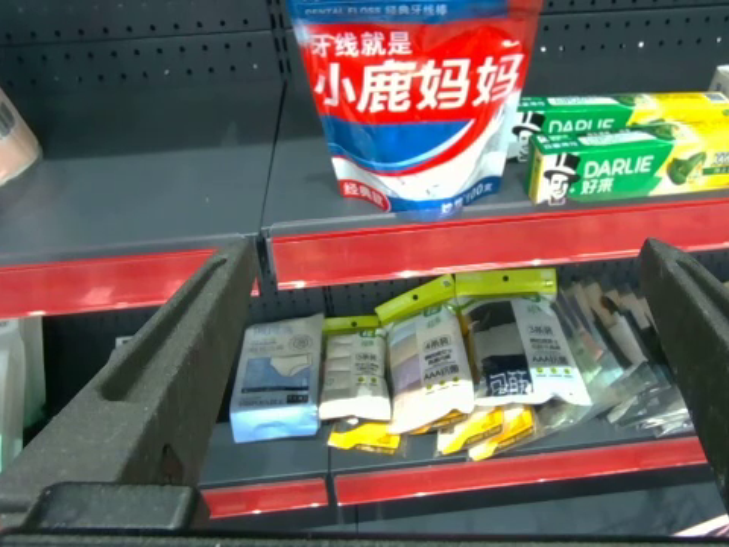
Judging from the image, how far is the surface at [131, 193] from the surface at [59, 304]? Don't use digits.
One hundred seven millimetres.
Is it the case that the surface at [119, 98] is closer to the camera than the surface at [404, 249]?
No.
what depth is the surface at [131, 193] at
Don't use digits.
Four hundred forty millimetres.
